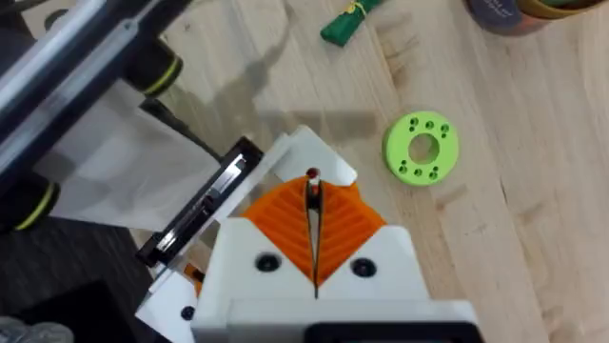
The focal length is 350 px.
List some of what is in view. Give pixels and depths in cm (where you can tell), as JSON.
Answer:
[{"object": "dark-green vegetable", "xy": [344, 23], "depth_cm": 38.1}, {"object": "bucket", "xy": [533, 10]}]

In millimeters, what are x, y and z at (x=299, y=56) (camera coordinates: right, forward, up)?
(-11, 403, 127)

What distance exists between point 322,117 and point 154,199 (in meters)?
0.261

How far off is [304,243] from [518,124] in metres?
0.396

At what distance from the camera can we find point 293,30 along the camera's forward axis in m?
0.398

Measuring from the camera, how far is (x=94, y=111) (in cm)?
12.8

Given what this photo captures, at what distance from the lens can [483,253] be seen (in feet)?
1.499

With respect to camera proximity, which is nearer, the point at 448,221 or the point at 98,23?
the point at 98,23

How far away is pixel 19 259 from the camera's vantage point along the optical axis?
1267 mm

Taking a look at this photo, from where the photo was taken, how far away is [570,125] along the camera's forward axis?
1.447ft

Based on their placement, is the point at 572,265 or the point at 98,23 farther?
the point at 572,265

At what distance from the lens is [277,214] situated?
0.543ft

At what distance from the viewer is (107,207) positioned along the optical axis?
16.2 centimetres

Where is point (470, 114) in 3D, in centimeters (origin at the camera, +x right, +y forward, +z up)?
(19.9, 42.8, 6.4)

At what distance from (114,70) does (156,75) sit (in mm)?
17

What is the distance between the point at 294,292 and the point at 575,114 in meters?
0.480

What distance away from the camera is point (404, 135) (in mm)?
406
